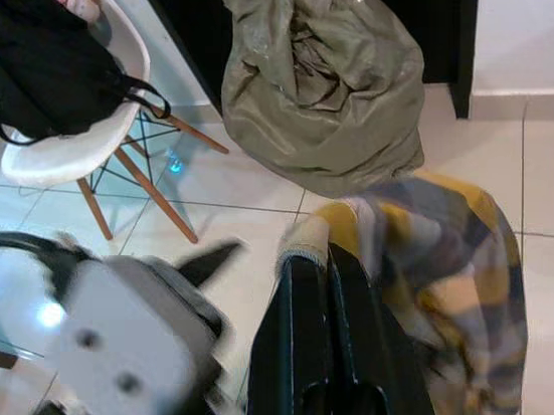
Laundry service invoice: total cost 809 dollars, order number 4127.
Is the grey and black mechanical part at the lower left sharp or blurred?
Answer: Blurred
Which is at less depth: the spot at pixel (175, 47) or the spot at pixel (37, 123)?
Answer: The spot at pixel (37, 123)
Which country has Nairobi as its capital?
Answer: Kenya
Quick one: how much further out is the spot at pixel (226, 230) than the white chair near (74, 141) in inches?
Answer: 8.4 inches
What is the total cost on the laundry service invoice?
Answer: 809 dollars
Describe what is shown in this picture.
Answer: A black gripper holds a checked cloth above a pale tiled floor, with a large crumpled greenish-grey bag and a white chair with wooden legs nearby.
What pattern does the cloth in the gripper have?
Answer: Checks or plaid
